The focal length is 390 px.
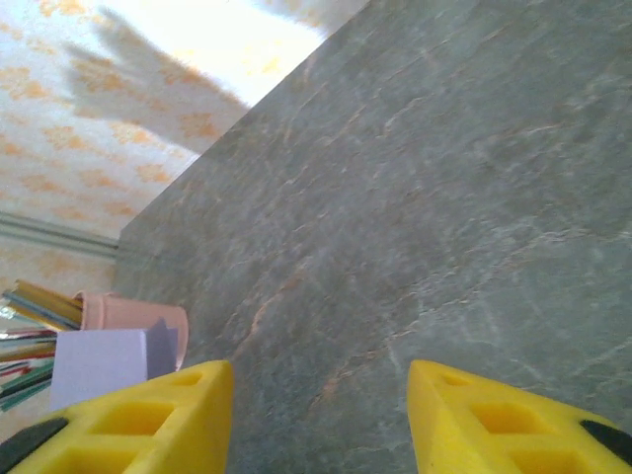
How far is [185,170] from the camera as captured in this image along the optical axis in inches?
23.78

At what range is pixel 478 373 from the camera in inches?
8.41

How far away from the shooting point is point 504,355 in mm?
207

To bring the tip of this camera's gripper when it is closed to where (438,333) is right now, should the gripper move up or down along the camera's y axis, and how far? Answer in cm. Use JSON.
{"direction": "down", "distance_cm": 2.6}

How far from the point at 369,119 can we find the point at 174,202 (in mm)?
384

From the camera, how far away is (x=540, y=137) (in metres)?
0.223

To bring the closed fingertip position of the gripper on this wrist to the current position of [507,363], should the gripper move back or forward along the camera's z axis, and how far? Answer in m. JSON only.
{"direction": "forward", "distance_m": 0.111}

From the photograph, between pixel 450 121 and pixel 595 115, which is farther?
pixel 450 121

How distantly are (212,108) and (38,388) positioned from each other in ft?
1.181

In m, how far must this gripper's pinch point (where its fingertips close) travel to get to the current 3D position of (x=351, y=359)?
0.196

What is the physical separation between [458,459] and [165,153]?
58.5 centimetres

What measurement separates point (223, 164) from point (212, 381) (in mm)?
461

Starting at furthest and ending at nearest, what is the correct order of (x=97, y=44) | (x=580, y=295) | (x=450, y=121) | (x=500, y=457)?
(x=97, y=44), (x=450, y=121), (x=580, y=295), (x=500, y=457)

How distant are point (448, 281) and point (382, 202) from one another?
84 millimetres

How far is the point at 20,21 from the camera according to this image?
14.81 inches

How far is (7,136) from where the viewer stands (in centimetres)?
51.5

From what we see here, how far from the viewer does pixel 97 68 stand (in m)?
0.430

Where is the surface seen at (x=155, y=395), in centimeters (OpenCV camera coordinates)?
(-3.1, 3.1, 7.2)

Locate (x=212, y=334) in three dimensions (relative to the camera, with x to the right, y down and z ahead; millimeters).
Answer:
(-117, 110, 421)

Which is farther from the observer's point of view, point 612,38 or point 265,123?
point 265,123

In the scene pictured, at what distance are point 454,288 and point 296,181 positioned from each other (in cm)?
20.1

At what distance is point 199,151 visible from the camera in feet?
1.861

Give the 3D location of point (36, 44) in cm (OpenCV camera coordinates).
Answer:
(-29.6, -19.7, 39.9)

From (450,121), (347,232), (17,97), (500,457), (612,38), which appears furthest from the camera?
(17,97)

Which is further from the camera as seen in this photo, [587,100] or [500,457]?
[587,100]

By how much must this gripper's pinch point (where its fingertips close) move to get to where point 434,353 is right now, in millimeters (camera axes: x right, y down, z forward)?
(70, 38, 142)

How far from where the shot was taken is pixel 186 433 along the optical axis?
0.208 ft
